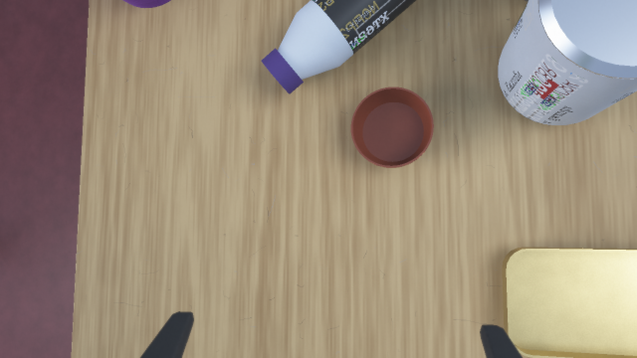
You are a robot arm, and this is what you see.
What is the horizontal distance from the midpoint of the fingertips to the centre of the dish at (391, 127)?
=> 8.6 cm
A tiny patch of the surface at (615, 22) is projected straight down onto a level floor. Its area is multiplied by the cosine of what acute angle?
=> 0 degrees
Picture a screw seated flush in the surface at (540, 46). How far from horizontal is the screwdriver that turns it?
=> 0 degrees
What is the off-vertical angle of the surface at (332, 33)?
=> 58 degrees
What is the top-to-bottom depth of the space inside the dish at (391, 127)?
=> 1.7 cm
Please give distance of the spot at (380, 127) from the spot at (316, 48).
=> 7.0 cm
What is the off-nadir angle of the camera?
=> 13 degrees
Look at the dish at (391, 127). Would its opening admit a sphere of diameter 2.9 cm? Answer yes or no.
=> Yes
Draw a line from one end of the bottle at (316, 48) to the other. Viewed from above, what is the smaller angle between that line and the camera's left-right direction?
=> 39 degrees
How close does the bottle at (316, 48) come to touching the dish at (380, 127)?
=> 3.0 cm
